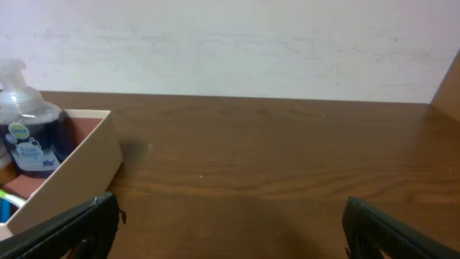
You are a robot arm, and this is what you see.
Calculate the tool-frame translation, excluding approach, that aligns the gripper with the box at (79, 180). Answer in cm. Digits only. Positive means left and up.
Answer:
(16.6, -8.9)
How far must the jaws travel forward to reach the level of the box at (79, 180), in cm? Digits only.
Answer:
13.7
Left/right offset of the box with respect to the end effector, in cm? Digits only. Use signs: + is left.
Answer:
16.6
